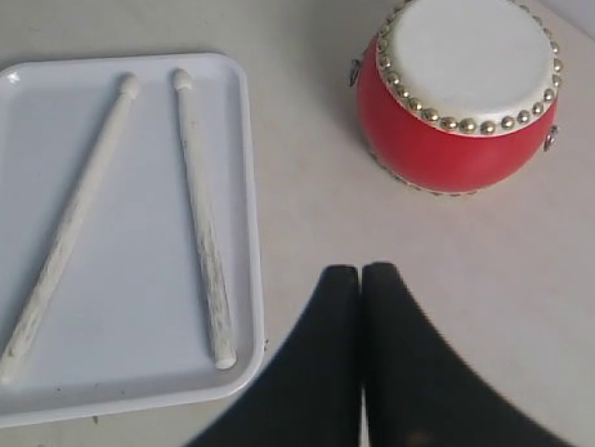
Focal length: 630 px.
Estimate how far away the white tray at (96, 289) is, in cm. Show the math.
Real span ≈ 26.3 cm
Opposite edges: (81, 59), (105, 416)
Span in pixels = √((105 − 81)² + (416 − 59)²) = 358 px
Distance from the camera = focal length × real span / span in pixels = 630 × 26.3 / 358 = 46.3 cm
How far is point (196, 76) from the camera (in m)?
0.509
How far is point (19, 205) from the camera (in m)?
0.441
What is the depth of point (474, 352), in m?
0.419
